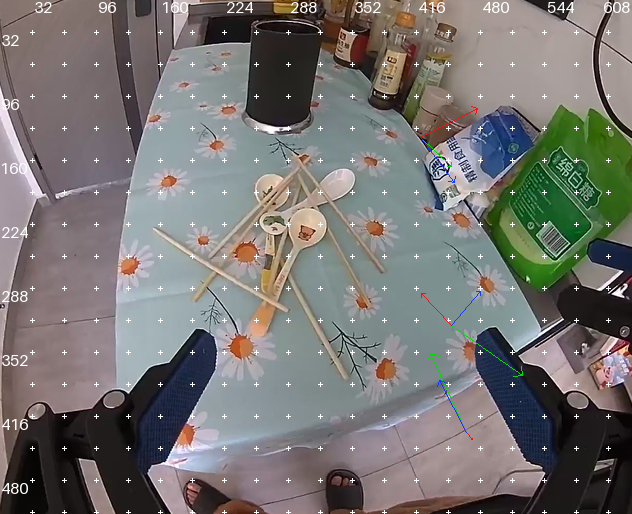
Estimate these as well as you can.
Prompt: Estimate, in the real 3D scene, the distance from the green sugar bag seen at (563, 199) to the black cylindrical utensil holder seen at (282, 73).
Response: roughly 40.8 centimeters

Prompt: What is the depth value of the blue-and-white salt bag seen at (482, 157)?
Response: roughly 39.7 centimeters

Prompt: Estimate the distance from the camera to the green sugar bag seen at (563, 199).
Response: roughly 29.7 centimeters

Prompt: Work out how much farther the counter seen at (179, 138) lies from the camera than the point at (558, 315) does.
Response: roughly 10.4 centimeters

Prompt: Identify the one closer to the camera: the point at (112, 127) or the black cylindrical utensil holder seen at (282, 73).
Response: the black cylindrical utensil holder seen at (282, 73)

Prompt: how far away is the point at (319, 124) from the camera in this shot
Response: roughly 51.0 centimeters

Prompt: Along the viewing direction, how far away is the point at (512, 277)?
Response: roughly 36.6 centimeters

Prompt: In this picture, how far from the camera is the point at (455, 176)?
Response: roughly 41.9 centimeters

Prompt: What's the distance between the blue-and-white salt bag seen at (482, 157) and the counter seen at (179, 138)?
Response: roughly 45.3 centimeters

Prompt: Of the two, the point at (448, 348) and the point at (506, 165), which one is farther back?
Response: the point at (506, 165)

